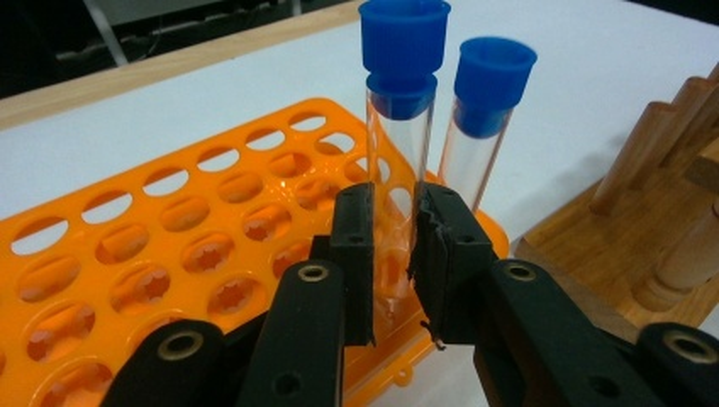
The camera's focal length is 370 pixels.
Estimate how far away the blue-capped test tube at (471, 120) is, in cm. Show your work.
Actual size: about 3.5 cm
Edges: (447, 185), (503, 39)
Size in pixels = sqrt((503 - 447)^2 + (185 - 39)^2) = 156 px
Distance from the camera = focal length * actual size / size in pixels = 370 * 3.5 / 156 = 8.3 cm
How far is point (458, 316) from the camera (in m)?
0.08
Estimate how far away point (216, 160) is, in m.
0.17
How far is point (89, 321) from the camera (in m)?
0.11
